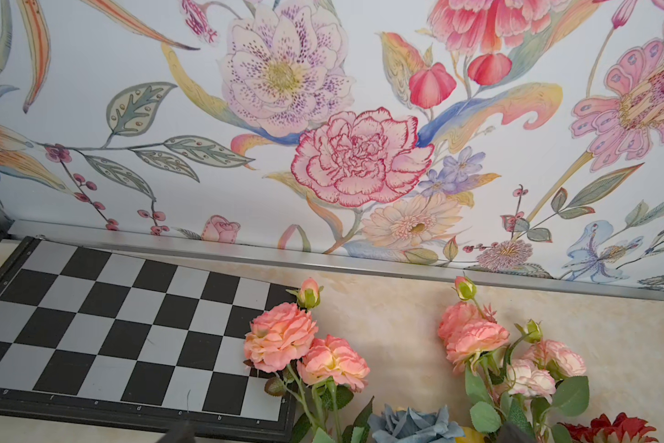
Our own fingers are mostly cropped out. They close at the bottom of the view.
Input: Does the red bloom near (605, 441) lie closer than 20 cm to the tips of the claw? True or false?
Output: False.
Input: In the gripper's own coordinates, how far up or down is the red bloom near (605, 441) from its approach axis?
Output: Down by 23.2 cm.
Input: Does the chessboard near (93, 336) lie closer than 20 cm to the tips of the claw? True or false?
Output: False.
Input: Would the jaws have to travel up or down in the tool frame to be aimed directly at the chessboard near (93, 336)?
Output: Down.
